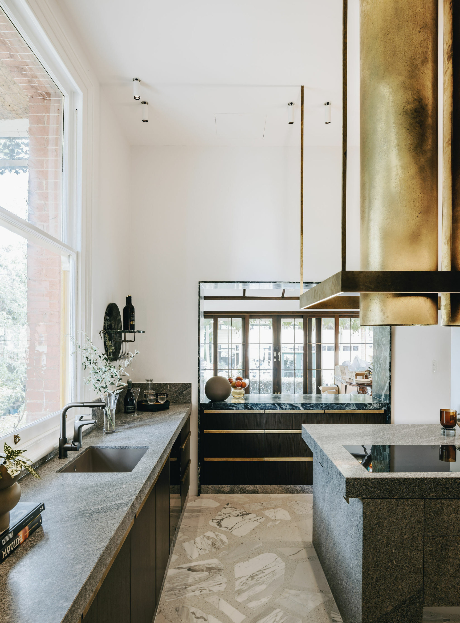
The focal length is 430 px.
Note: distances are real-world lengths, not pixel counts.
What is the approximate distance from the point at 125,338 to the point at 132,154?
1.76 m

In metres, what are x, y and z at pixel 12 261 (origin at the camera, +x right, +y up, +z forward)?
(-1.00, 0.22, 2.02)

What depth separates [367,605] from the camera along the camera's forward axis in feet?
5.67

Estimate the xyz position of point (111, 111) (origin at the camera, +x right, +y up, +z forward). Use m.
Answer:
(-0.93, 1.55, 3.52)

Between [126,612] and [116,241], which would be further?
[116,241]

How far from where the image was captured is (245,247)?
13.7 feet

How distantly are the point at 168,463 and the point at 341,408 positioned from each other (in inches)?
79.8

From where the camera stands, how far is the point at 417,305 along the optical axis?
1832 millimetres

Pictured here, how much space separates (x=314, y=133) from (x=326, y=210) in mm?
691

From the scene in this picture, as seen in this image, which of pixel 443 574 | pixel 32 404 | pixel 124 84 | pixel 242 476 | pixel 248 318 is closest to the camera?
pixel 443 574

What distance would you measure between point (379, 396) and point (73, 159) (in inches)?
133

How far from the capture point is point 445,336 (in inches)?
161

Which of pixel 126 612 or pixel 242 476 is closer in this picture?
pixel 126 612

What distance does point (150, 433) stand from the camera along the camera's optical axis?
2.67m

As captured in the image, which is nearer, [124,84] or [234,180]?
[124,84]

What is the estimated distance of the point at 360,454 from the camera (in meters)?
2.07

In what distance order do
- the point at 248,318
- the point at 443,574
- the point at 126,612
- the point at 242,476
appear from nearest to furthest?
the point at 126,612, the point at 443,574, the point at 242,476, the point at 248,318

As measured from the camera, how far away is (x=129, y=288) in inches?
162

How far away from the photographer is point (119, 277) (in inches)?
148

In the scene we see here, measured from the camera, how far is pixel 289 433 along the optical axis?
394 centimetres

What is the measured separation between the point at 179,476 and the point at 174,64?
9.21ft

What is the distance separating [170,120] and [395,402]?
10.6 feet

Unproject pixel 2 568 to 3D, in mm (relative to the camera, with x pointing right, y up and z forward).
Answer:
(-585, -662, 1073)
